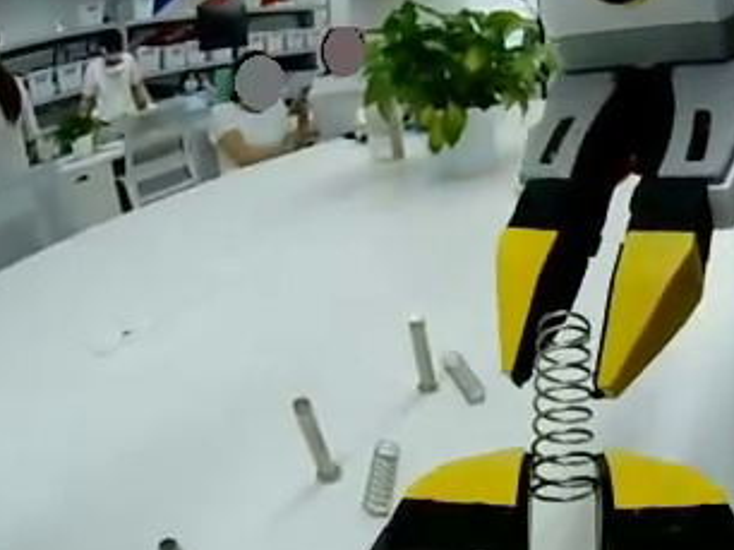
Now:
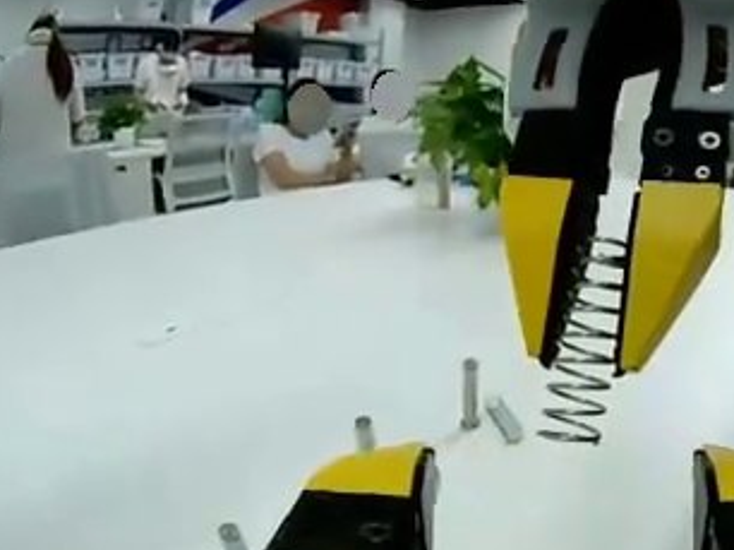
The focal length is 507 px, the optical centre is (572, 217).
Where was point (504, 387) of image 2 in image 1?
[463, 346]
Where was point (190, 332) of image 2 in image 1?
[148, 332]
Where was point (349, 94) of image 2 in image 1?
[302, 61]
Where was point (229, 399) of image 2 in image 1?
[186, 396]
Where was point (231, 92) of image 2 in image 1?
[183, 80]
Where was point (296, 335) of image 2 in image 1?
[250, 315]
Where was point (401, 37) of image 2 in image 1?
out of view
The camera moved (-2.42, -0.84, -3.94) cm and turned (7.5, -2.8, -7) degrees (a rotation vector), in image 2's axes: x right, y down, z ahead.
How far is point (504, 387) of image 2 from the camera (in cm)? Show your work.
Same point in image 1: (463, 346)
Lens distortion: too large to triangulate
Depth ≈ 44.4 cm
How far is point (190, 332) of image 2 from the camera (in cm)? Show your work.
Same point in image 1: (148, 332)
Lens distortion: too large to triangulate
Depth ≈ 43.5 cm
